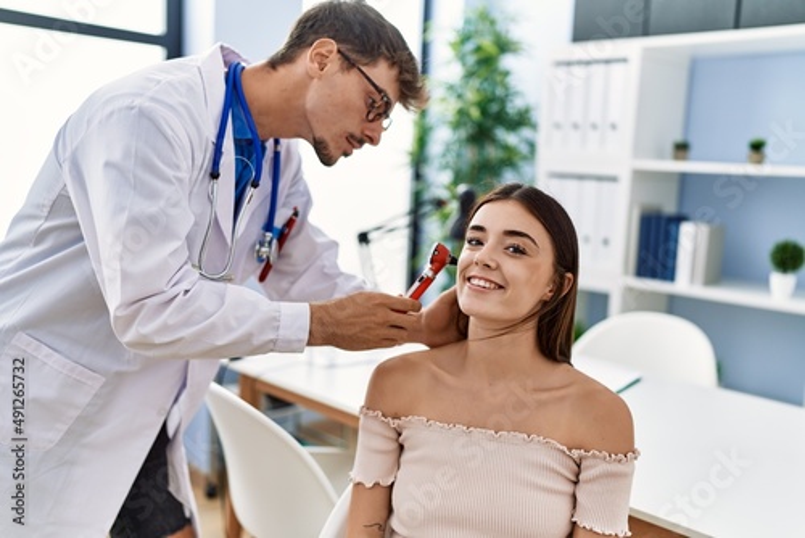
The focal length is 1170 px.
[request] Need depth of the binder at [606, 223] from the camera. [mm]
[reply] 3413
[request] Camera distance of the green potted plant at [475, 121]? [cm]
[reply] 374.6
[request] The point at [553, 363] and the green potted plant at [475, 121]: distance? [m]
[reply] 1.812
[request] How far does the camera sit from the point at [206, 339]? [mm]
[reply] 1862
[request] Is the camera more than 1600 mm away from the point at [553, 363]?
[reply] Yes.
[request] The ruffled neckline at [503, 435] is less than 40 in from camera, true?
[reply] No.
